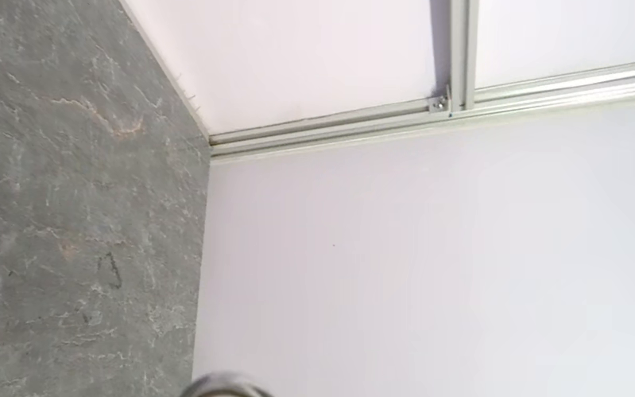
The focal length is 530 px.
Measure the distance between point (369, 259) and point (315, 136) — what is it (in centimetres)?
21.2

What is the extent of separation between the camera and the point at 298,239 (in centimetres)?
82.6

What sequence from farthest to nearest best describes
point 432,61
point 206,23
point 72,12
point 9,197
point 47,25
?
point 432,61 > point 206,23 > point 72,12 > point 47,25 > point 9,197

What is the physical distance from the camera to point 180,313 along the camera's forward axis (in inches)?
27.14

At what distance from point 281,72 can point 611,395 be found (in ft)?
1.83

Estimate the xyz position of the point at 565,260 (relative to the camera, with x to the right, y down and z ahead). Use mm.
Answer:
(308, 76, 764)

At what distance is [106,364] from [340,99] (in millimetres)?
524

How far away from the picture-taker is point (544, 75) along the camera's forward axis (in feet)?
2.74

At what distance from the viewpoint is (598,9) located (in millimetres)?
731

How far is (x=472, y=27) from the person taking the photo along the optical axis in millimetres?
703

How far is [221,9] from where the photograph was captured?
2.258 feet

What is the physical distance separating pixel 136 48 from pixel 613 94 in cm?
64.8

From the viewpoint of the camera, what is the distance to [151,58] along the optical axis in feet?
2.24

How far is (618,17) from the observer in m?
0.75

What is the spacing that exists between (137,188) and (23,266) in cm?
21.5

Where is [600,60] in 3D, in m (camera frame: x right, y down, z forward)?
(0.367, -0.171, 0.815)

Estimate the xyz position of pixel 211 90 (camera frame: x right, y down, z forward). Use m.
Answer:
(-0.169, -0.156, 0.820)

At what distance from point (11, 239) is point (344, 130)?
58.1 centimetres

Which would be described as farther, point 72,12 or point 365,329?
point 365,329

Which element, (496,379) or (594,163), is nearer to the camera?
(496,379)

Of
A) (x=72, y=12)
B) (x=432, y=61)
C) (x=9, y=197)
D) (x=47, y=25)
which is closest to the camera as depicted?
(x=9, y=197)

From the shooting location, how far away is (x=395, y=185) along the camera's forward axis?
0.84 meters

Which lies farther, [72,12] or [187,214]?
[187,214]
